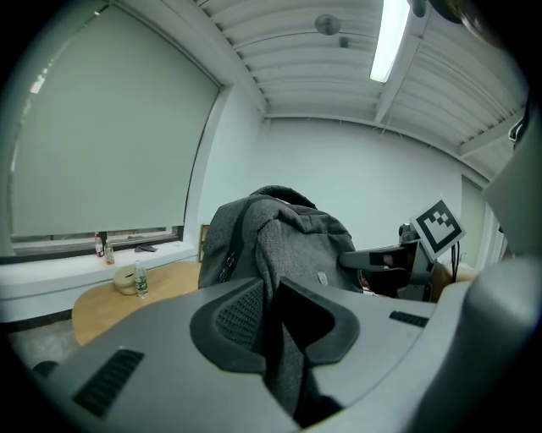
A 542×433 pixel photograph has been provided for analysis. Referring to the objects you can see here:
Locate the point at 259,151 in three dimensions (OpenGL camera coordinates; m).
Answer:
(-0.280, 1.383, -2.594)

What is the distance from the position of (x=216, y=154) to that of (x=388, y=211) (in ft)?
9.844

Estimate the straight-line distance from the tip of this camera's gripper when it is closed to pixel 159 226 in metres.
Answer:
1.799

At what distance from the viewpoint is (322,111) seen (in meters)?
2.011

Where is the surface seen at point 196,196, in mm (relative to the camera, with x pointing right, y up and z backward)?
(-1005, 251, -1532)

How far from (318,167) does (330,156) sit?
32.0cm

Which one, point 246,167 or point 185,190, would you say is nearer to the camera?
point 185,190

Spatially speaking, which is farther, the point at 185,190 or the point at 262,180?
the point at 262,180

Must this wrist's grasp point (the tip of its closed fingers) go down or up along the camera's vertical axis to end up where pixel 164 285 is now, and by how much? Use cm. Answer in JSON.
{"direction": "down", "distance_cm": 46.6}

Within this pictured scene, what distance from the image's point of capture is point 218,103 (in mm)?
1462

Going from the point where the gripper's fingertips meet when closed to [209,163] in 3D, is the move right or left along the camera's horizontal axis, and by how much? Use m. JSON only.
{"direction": "left", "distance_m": 0.832}

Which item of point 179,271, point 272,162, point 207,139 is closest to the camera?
point 179,271

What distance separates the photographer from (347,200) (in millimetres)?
2113

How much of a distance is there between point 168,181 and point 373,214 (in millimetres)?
3168

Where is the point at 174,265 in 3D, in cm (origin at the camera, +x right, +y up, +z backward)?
(-92.4, -47.5, -98.7)

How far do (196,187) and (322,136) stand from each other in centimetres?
241.5

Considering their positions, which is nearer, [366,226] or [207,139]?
[207,139]

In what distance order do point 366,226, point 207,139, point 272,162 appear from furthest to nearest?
point 272,162, point 366,226, point 207,139

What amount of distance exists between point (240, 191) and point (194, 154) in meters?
1.042

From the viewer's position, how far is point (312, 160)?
228.0 cm

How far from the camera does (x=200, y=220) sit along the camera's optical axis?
1571 millimetres

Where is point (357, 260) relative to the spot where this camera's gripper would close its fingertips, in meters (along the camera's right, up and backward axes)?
(0.120, -0.014, -0.057)

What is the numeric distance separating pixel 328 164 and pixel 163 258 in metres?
2.883

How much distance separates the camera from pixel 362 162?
6.579 feet

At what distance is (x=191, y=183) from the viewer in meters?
1.561

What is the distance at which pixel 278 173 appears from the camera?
2.484 m

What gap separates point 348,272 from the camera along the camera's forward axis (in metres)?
0.184
